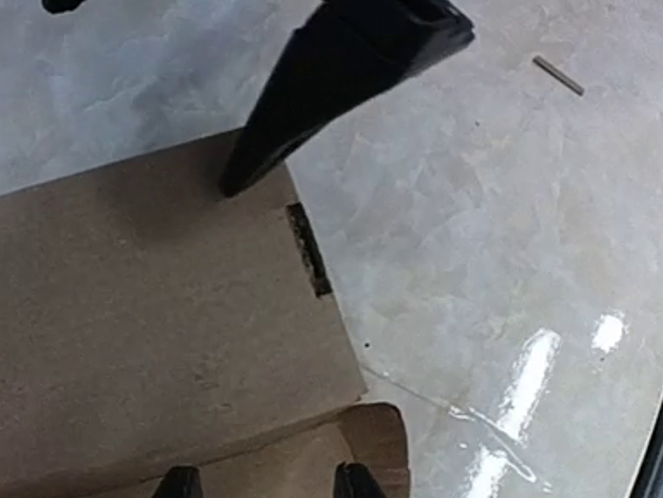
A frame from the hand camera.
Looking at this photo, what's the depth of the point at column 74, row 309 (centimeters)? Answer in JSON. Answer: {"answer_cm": 16.3}
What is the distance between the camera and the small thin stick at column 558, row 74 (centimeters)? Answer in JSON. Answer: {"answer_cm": 28.9}
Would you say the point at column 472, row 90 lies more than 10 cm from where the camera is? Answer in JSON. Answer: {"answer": true}
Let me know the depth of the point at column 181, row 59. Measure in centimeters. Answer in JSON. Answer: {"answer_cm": 26.3}
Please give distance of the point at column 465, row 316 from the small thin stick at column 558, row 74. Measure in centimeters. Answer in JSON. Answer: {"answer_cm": 14.0}
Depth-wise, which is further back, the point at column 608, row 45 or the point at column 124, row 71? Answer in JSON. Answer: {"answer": "point at column 608, row 45"}
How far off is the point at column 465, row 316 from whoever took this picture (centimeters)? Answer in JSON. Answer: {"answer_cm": 23.7}
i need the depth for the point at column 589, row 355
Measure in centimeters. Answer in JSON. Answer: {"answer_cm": 23.8}
